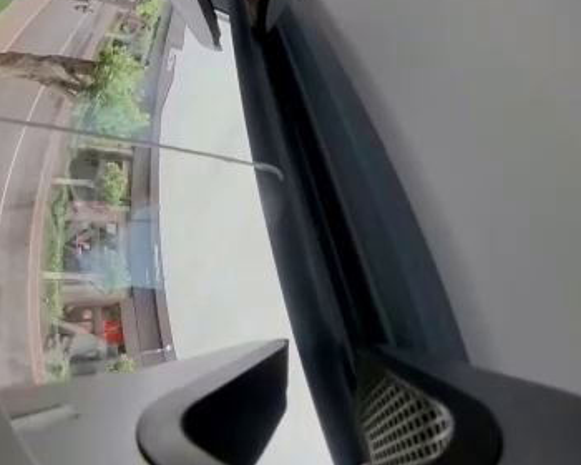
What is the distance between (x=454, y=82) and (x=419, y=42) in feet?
0.22

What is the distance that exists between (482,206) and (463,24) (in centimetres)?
17.8

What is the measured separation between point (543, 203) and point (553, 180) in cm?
1.9

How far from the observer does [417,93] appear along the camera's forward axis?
0.681ft

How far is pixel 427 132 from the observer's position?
0.20 m

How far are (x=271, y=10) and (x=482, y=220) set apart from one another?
8.82 inches

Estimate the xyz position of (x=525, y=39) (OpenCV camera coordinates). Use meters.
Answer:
(0.188, -0.159, 0.117)

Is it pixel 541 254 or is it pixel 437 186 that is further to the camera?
pixel 437 186

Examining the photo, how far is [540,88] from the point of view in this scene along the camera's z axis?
11.8 centimetres

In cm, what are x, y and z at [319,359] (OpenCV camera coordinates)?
(1.1, 5.3, 9.8)

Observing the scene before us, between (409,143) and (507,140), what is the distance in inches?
3.63

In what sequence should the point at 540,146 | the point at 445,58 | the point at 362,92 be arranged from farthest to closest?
1. the point at 362,92
2. the point at 445,58
3. the point at 540,146

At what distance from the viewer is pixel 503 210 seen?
15.3cm

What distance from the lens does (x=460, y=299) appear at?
0.18 meters

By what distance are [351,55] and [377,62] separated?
4.9 centimetres

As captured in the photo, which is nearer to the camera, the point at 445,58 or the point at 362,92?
the point at 445,58

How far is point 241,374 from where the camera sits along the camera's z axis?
73 mm

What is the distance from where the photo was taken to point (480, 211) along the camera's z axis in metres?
0.17

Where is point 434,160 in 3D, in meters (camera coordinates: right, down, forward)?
(0.130, -0.066, 0.200)

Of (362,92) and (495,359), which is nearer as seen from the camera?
(495,359)

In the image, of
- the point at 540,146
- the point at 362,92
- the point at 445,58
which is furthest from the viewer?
the point at 362,92

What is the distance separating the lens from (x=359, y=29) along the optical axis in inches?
10.27

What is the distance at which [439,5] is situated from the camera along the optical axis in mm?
173
